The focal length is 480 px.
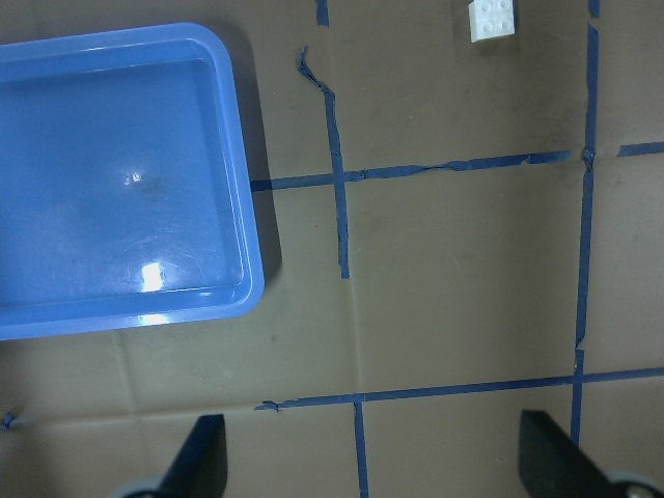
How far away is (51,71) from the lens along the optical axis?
424mm

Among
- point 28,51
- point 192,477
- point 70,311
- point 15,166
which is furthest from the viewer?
point 70,311

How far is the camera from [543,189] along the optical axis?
461 millimetres

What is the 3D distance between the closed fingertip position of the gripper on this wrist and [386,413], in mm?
388

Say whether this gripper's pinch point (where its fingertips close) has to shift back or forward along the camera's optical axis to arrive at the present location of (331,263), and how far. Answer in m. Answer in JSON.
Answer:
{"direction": "forward", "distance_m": 0.321}

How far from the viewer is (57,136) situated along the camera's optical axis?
1.472 ft

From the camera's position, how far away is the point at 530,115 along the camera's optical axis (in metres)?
0.444

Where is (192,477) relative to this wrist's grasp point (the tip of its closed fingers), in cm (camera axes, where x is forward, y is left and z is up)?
(-4.8, 4.5, 0.6)

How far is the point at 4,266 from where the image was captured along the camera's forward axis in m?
0.482

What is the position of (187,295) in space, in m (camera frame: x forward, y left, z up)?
(0.485, 0.152, -0.050)

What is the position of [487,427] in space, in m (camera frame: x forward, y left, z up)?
(0.530, -0.165, -0.201)

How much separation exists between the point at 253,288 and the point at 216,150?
13.5 cm

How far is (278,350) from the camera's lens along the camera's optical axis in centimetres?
50.6

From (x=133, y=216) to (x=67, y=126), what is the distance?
10.0cm

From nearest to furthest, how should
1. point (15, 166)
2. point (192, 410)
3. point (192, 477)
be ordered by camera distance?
point (192, 477)
point (15, 166)
point (192, 410)

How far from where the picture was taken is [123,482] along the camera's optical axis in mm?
551

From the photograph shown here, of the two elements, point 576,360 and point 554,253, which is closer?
point 554,253

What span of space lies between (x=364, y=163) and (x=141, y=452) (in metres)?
0.407

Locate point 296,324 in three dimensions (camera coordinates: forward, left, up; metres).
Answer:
(0.498, 0.044, -0.081)

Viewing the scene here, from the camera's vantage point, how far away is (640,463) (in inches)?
21.33

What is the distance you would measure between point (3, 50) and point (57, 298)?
0.777 feet

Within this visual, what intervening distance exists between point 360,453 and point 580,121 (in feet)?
1.356

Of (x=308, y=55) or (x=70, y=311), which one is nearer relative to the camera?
(x=308, y=55)

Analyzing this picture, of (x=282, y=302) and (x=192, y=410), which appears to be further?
(x=192, y=410)

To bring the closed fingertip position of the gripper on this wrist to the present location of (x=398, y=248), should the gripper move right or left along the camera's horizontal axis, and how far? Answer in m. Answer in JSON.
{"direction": "right", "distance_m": 0.050}

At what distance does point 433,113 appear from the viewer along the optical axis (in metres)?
0.443

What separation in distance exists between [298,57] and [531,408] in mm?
437
